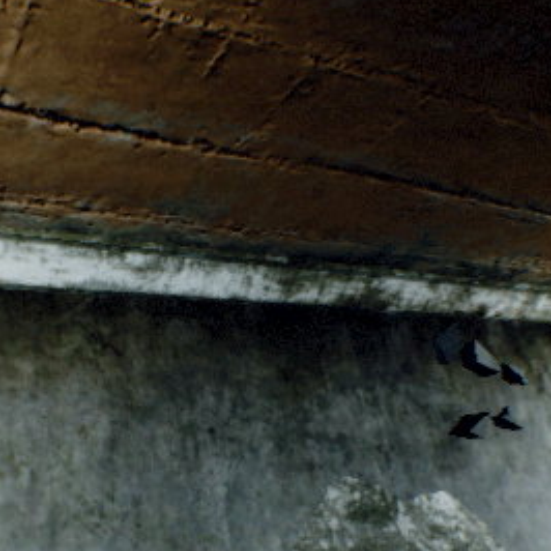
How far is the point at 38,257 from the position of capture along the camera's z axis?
69.3 inches

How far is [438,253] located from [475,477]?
0.86 m

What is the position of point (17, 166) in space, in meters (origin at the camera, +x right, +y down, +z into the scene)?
(-0.57, -0.23, 1.47)

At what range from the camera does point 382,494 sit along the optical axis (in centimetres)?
220

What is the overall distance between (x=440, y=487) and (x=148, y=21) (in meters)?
1.88

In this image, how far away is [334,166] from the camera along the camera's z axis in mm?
1759

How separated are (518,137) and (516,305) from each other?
1323 mm

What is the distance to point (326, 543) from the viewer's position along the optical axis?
6.52 feet

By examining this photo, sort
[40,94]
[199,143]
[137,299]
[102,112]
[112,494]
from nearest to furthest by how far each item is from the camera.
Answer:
1. [40,94]
2. [102,112]
3. [199,143]
4. [112,494]
5. [137,299]

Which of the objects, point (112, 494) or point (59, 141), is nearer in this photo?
point (59, 141)

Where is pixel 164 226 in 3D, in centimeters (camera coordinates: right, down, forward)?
(-31, -12, 185)

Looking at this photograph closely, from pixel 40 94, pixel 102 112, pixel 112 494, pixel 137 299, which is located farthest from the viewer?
pixel 137 299

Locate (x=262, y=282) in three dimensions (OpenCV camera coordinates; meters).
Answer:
(-0.05, 0.03, 2.20)

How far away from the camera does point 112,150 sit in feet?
4.90

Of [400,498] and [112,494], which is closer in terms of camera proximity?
[112,494]

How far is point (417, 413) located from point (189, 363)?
3.14ft

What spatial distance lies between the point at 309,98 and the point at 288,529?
123cm

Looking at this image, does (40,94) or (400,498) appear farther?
(400,498)

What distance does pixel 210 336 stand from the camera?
82.8 inches

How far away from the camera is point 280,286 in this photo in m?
2.25

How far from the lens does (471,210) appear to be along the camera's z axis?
2159 mm

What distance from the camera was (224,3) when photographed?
1.21 metres

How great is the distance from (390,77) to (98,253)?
0.87m
